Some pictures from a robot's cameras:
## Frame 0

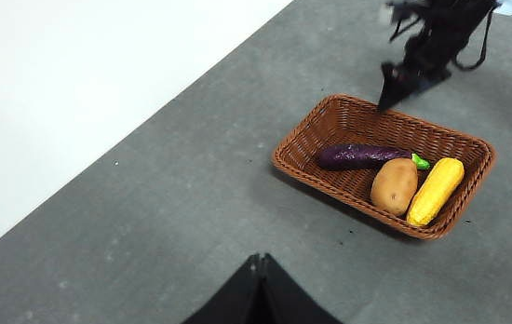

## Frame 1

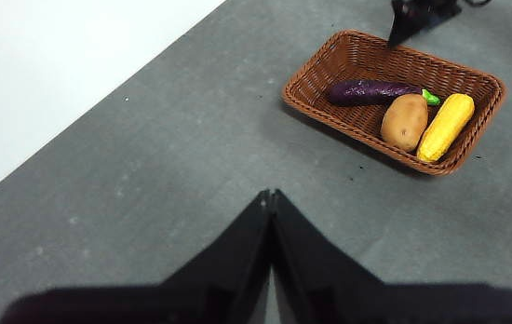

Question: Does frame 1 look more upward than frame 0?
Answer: No

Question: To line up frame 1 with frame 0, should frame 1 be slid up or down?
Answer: Down

